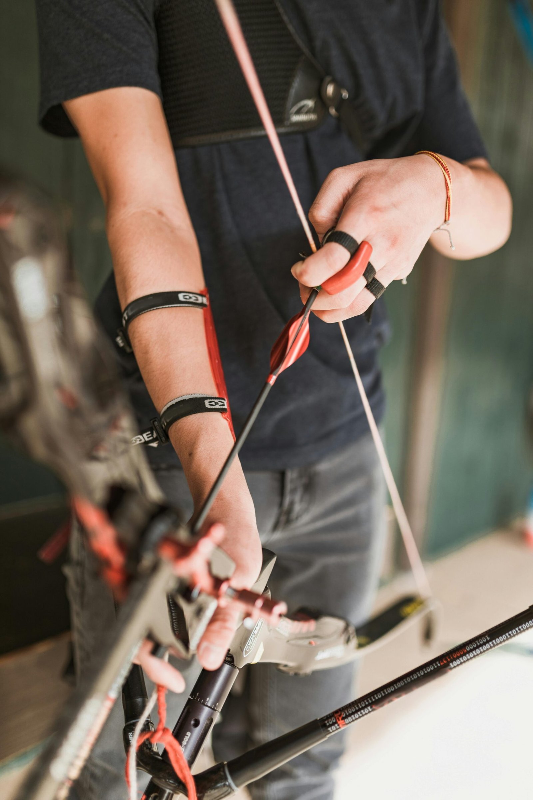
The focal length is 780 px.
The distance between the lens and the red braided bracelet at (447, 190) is 52 cm.
